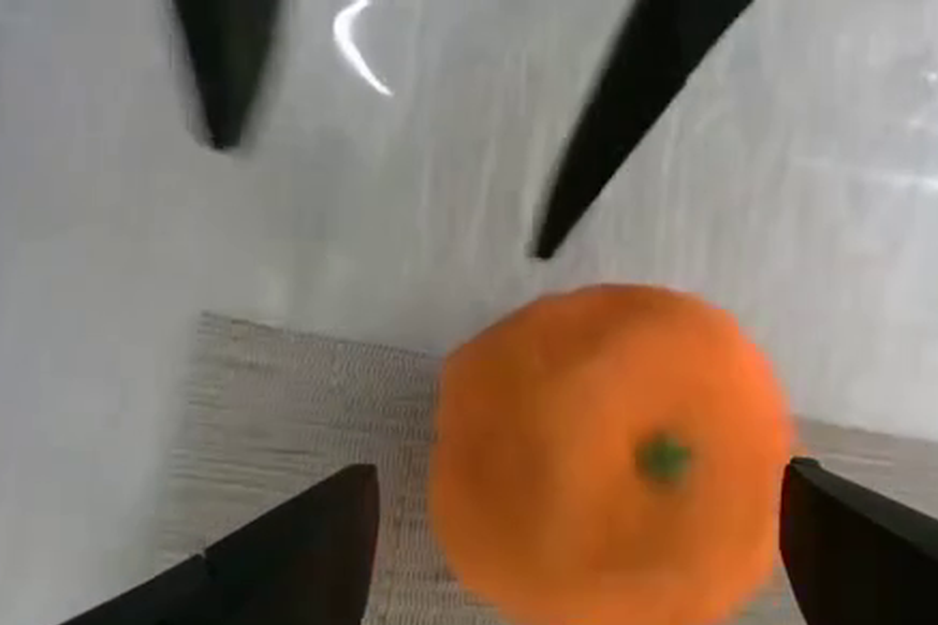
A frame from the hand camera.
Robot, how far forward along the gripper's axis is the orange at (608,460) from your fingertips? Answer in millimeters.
~13 mm.
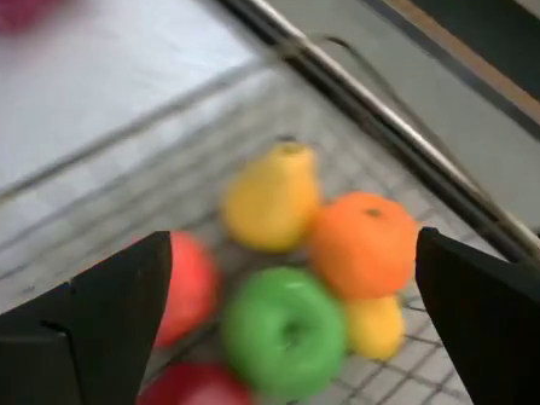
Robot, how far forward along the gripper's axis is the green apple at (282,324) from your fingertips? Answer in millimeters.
~94 mm.
